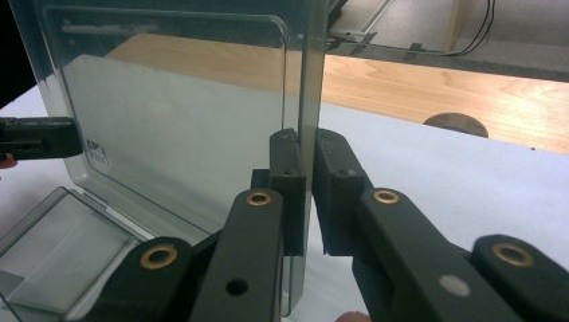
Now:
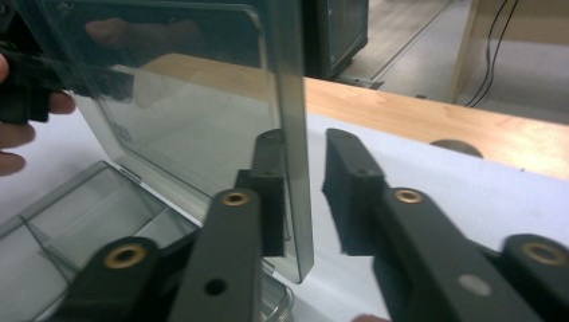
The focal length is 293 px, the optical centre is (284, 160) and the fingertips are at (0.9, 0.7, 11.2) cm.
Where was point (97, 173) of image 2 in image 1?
[57, 202]
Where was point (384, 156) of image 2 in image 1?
[375, 144]
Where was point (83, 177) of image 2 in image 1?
[43, 209]
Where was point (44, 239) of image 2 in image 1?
[8, 290]
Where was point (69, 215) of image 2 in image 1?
[36, 251]
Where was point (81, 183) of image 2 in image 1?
[41, 216]
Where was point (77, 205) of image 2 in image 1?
[42, 240]
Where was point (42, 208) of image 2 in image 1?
[4, 250]
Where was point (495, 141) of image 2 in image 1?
[500, 110]
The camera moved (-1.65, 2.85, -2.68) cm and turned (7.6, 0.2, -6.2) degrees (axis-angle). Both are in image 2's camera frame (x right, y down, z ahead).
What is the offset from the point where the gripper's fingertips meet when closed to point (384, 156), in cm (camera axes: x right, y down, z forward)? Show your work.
Match in image 1: (375, 144)
Lens distortion: small
Without the rotation = (375, 144) rotated by (-7.6, -0.2, 6.2) degrees = (373, 193)
Shift in y = 193 - 156 = 37 px
Pixels from centre = 193 - 160 = 33 px
Depth = (focal length * move down - pixels from centre * move ahead) / shift = (293 * 2.85 - 33 * (-2.68)) / 37 = (835.05 - (-88.44)) / 37 = 923.49 / 37 = 25.0 cm
Right of the camera = (x - centre x) * depth / focal length = (384 - 284) * 25.0 / 293 = 8.5 cm
Down from the camera = (y - centre y) * depth / focal length = (156 - 160) * 25.0 / 293 = -0.3 cm
Offset = (right, down, depth) - fingertips = (8.5, -0.3, 25.0) - (0.9, 0.7, 11.2) = (7.6, -1.0, 13.8) cm
Between the fingers? no
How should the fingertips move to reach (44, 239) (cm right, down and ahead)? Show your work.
Match in image 1: (8, 290)
Lens distortion: small
Without the rotation = (8, 290) rotated by (-7.6, -0.2, 6.2) degrees = (-27, 306)
Shift in x = -27 - 44 = -71 px
Pixels from centre = -27 - 284 = -311 px
Depth = (focal length * move right - pixels from centre * move ahead) / shift = (293 * (-1.65) - (-311) * (-2.68)) / (-71) = (-483.45 - 833.48) / (-71) = -1316.93 / (-71) = 18.5 cm
Right of the camera ≈ -15.3 cm
Down from the camera ≈ 5.1 cm
Offset = (right, down, depth) - fingertips = (-15.3, 5.1, 18.5) - (0.9, 0.7, 11.2) = (-16.2, 4.4, 7.3) cm
Between the fingers? no
